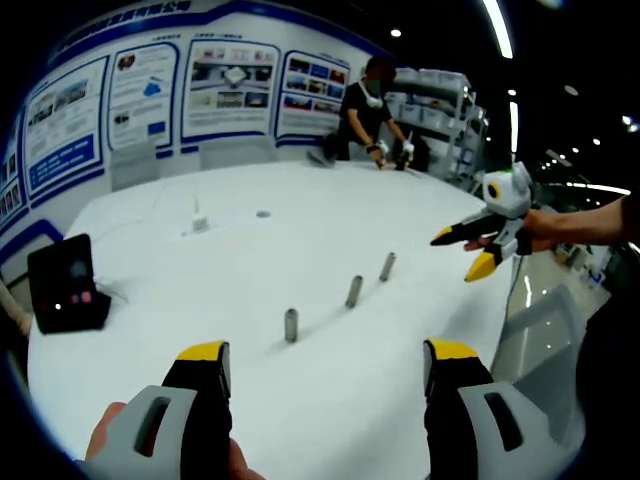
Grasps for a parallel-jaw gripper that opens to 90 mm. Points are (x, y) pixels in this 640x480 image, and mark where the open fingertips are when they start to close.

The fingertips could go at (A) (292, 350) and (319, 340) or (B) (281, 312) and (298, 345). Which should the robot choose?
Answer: B

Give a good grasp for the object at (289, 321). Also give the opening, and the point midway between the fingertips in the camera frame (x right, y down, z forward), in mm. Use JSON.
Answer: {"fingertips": [[275, 326], [306, 328]], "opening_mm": 37, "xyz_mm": [-39, 100, 241]}

